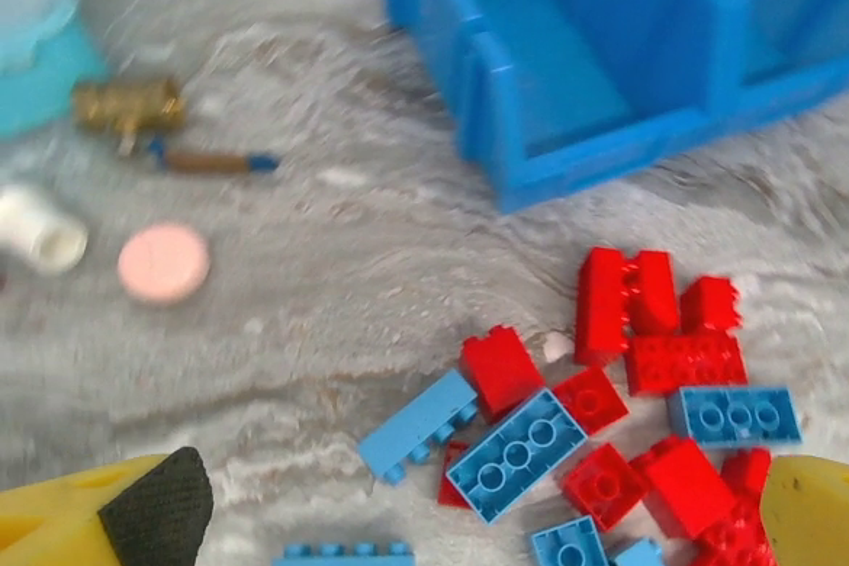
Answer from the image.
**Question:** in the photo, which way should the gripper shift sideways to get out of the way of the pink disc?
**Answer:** right

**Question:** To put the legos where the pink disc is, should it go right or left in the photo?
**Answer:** left

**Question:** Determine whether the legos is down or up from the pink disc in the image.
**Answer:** down

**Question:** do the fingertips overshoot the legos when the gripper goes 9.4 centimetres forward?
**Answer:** no

